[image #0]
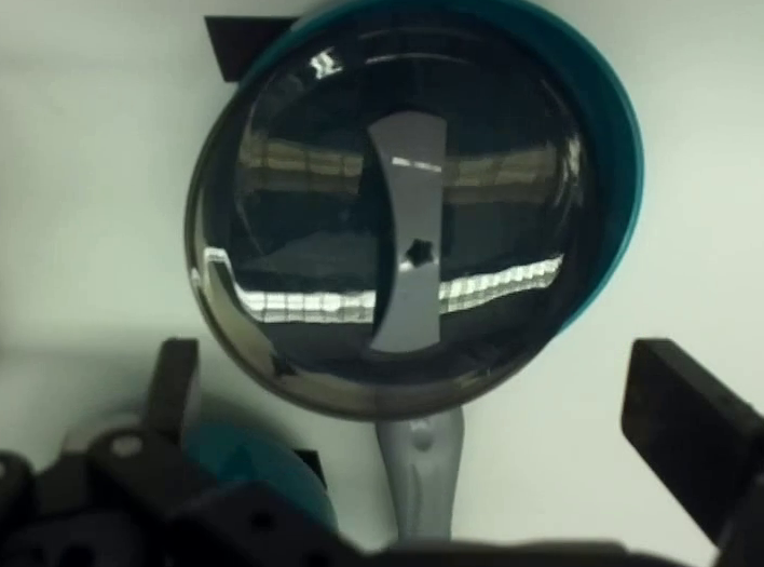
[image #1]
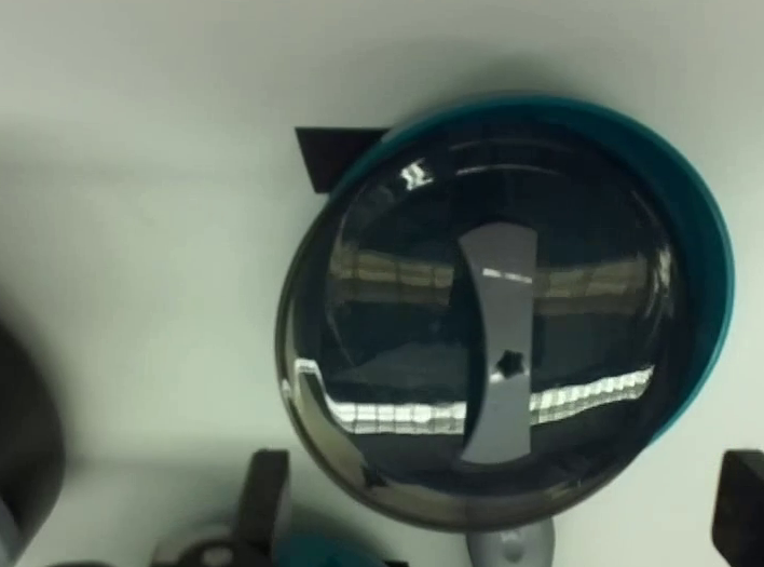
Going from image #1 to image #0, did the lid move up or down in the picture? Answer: up
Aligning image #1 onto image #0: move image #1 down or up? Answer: up
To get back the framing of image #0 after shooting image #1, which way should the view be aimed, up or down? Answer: down
